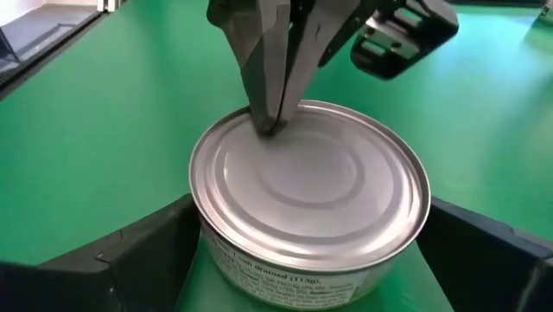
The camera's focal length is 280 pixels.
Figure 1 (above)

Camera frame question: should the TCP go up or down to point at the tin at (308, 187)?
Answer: up
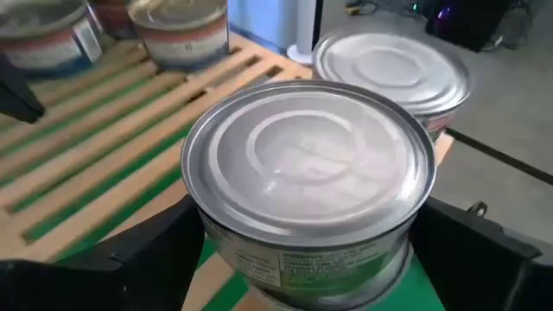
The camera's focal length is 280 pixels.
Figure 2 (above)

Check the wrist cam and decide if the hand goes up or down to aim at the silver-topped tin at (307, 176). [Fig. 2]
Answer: up
